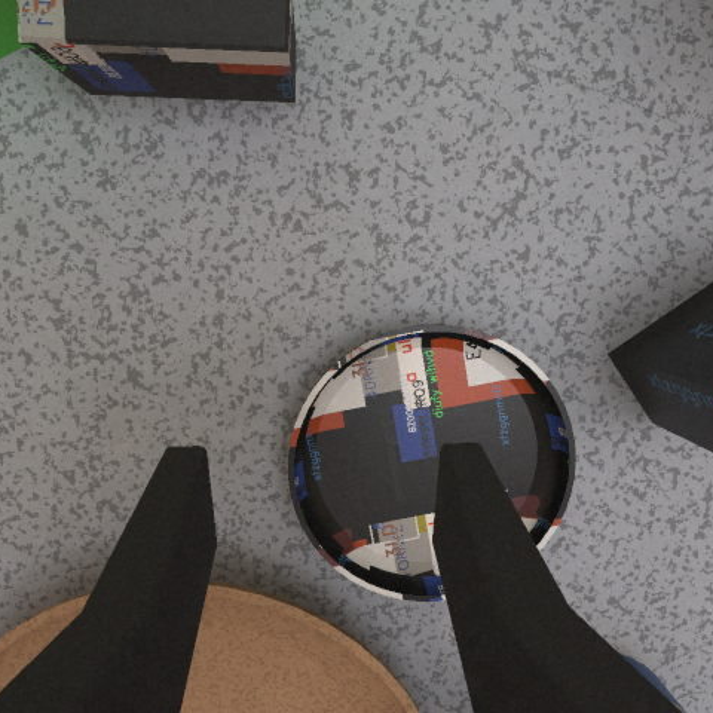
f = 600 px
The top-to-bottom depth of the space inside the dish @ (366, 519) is 1 cm.
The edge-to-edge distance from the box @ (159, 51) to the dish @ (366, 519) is 6 cm.
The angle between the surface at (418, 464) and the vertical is 90 degrees.
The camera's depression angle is 80 degrees.
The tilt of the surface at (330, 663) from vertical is 65 degrees.
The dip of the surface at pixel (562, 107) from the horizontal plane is 0 degrees.
